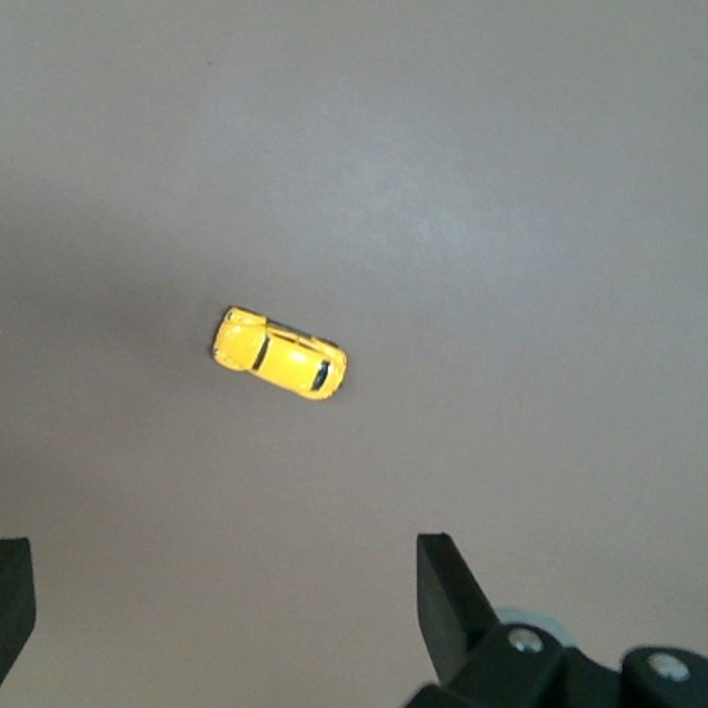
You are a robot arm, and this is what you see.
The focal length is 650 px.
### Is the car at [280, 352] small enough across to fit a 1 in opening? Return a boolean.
False

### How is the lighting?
Dim and soft, with a faint glare

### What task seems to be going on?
Probably picking up a small toy

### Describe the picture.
A small yellow toy car sits on a plain grey surface, with black gripper fingers at the bottom edge.

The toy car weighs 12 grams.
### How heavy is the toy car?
12 grams

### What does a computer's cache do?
It keeps frequently used data close at hand so it can be accessed faster.

